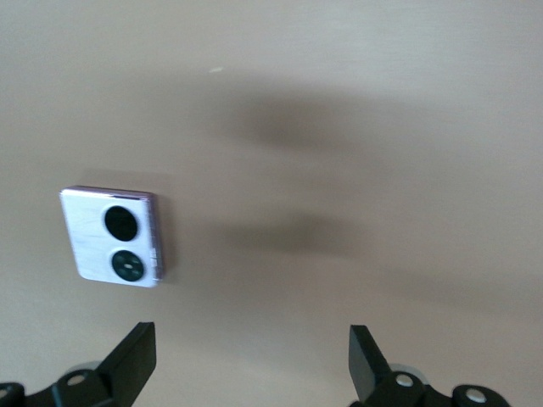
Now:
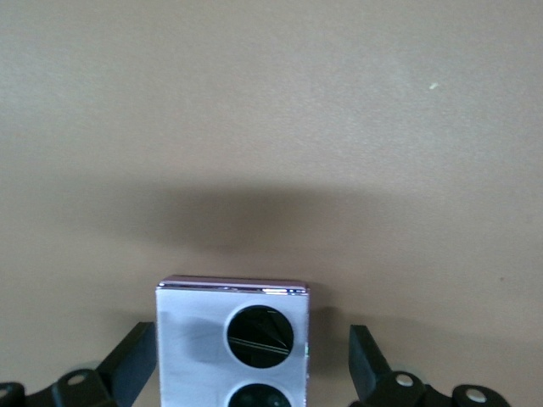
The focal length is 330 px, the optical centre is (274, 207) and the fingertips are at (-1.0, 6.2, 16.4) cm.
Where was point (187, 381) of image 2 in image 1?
[86, 246]
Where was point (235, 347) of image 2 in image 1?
[108, 228]
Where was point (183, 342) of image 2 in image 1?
[80, 224]
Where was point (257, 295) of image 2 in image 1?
[116, 199]
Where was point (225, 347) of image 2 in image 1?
[103, 228]
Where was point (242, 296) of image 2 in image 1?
[107, 199]
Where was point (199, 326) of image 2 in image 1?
[88, 215]
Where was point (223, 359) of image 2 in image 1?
[104, 235]
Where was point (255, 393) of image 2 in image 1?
[124, 255]
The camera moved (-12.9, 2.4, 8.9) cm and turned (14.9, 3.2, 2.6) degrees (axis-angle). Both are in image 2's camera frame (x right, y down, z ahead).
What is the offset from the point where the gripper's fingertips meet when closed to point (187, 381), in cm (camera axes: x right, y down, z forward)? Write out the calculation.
Match in image 1: (86, 246)
Lens distortion: small
Without the rotation = (86, 246) rotated by (-14.9, -3.2, -2.6) degrees = (50, 351)
Shift in x = 50 - 187 = -137 px
Pixels from centre = 50 - 274 = -224 px
Depth = (focal length × move right - pixels from centre × move ahead) / shift = (330 × (-12.9) - (-224) × 8.9) / (-137) = (-4257 - (-1993.6)) / (-137) = -2263.4 / (-137) = 16.5 cm
Right of the camera = (x - centre x) × depth / focal length = (187 - 274) × 16.5 / 330 = -4.3 cm
Down from the camera = (y - centre y) × depth / focal length = (381 - 207) × 16.5 / 330 = 8.7 cm
From the fingertips = (right, down, depth) - fingertips = (-4.3, 8.7, 16.5) - (-1.0, 6.2, 16.4) = (-3.3, 2.5, 0.1) cm
If I closed now, would that point be between the fingertips? no
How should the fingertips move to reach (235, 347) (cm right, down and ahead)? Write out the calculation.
Match in image 1: (108, 228)
Lens distortion: small
Without the rotation = (108, 228) rotated by (-14.9, -3.2, -2.6) degrees = (77, 329)
Shift in x = 77 - 235 = -158 px
Pixels from centre = 77 - 274 = -197 px
Depth = (focal length × move right - pixels from centre × move ahead) / shift = (330 × (-12.9) - (-197) × 8.9) / (-158) = (-4257 - (-1753.3)) / (-158) = -2503.7 / (-158) = 15.8 cm
Right of the camera = (x - centre x) × depth / focal length = (235 - 274) × 15.8 / 330 = -1.9 cm
Down from the camera = (y - centre y) × depth / focal length = (347 - 207) × 15.8 / 330 = 6.7 cm
From the fingertips = (right, down, depth) - fingertips = (-1.9, 6.7, 15.8) - (-1.0, 6.2, 16.4) = (-0.9, 0.5, -0.6) cm
If I closed now, would that point be between the fingertips? yes
